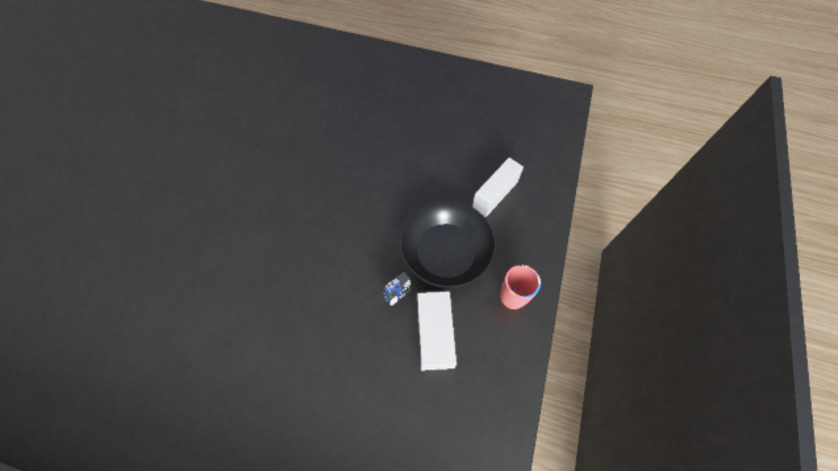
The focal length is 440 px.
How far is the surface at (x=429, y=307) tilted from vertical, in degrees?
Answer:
90
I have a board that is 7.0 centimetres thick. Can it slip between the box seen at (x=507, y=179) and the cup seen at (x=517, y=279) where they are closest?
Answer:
Yep
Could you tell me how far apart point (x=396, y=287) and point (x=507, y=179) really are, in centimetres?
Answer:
28.6
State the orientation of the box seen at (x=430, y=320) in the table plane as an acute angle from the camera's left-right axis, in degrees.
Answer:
87
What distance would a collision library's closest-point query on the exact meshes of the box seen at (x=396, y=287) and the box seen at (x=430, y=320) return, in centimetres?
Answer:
2.1
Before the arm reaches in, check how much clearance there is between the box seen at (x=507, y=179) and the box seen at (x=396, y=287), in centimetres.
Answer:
19.7
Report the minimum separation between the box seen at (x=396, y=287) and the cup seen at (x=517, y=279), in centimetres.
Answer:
15.0
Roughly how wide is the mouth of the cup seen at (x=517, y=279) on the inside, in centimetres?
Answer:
4.9
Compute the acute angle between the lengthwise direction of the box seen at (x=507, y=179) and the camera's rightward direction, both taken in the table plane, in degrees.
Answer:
49
